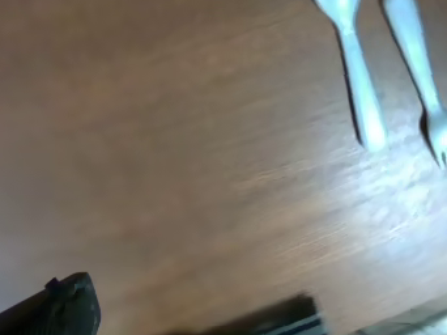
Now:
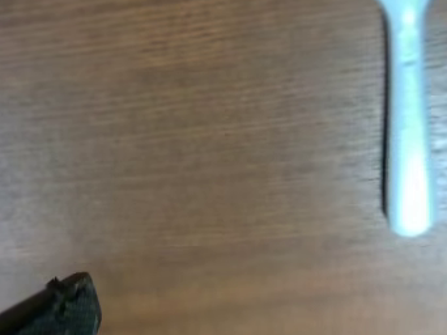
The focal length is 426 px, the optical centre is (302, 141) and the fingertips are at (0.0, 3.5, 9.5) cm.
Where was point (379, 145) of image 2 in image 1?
[347, 98]
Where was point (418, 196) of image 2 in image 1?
[377, 126]
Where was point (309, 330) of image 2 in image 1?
[333, 241]
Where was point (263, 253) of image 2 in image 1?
[295, 183]
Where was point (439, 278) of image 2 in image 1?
[403, 181]
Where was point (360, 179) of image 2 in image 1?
[340, 122]
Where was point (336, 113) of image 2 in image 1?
[320, 83]
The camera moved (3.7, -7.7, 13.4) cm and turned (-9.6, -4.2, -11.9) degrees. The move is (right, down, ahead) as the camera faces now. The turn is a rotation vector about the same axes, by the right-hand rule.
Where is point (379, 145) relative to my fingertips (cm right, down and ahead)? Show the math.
Match in image 1: (347, 98)
Lens distortion: small
Without the rotation = (347, 98) rotated by (9.6, 4.2, 11.9) degrees = (396, 38)
Disparity in y = 38 - 145 = -107 px
Pixels from centre = 38 - 141 = -103 px
Depth = (focal length × move down - pixels from centre × move ahead) / disparity = (426 × (-7.7) - (-103) × 13.4) / (-107) = (-3280.2 - (-1380.2)) / (-107) = -1900 / (-107) = 17.8 cm
Right of the camera = (x - centre x) × depth / focal length = (379 - 302) × 17.8 / 426 = 3.2 cm
Down from the camera = (y - centre y) × depth / focal length = (145 - 141) × 17.8 / 426 = 0.2 cm
From the fingertips = (right, down, depth) - fingertips = (3.2, 0.2, 17.8) - (0.0, 3.5, 9.5) = (3.2, -3.3, 8.3) cm
Would closing now pinch that exact spot? no
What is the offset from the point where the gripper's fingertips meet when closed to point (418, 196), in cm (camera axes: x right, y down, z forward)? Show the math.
Match in image 1: (377, 126)
Lens distortion: small
Without the rotation = (377, 126) rotated by (9.6, 4.2, 11.9) degrees = (420, 73)
Disparity in y = 73 - 196 = -123 px
Pixels from centre = 73 - 141 = -68 px
Depth = (focal length × move down - pixels from centre × move ahead) / disparity = (426 × (-7.7) - (-68) × 13.4) / (-123) = (-3280.2 - (-911.2)) / (-123) = -2369 / (-123) = 19.3 cm
Right of the camera = (x - centre x) × depth / focal length = (418 - 302) × 19.3 / 426 = 5.3 cm
Down from the camera = (y - centre y) × depth / focal length = (196 - 141) × 19.3 / 426 = 2.5 cm
From the fingertips = (right, down, depth) - fingertips = (5.3, 2.5, 19.3) - (0.0, 3.5, 9.5) = (5.3, -1.0, 9.8) cm
Would closing now pinch that exact spot? no
